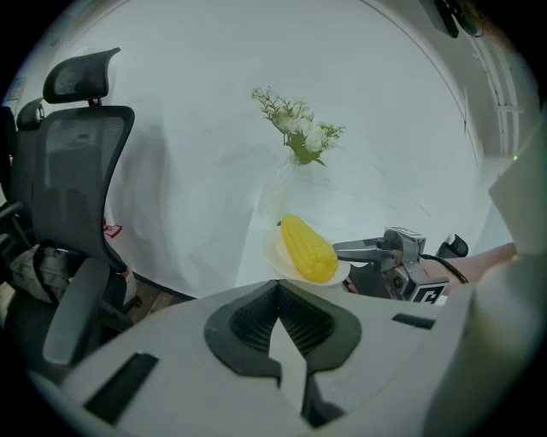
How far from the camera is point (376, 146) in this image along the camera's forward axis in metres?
0.43

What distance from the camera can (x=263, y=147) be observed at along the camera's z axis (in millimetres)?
416

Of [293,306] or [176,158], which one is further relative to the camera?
[176,158]

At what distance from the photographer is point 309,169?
1.486 feet

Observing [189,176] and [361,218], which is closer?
[189,176]

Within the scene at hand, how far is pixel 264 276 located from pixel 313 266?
0.324ft

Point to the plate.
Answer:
[275, 259]

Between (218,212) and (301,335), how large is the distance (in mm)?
500

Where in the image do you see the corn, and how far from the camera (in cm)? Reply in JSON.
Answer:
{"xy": [308, 248], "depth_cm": 13.8}

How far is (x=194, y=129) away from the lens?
0.37m

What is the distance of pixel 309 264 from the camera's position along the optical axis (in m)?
0.13

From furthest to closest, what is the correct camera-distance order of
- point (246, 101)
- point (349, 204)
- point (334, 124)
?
point (349, 204)
point (334, 124)
point (246, 101)

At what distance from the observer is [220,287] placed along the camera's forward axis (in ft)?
2.15

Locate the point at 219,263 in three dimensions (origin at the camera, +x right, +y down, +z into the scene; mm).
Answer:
(-275, 225, 589)

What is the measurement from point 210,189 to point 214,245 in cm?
25.5

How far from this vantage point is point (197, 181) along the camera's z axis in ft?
1.46

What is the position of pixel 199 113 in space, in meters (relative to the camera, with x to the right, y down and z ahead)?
(-0.273, -0.378, 0.352)

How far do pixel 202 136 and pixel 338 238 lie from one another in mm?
625

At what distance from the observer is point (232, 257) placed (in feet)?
1.90
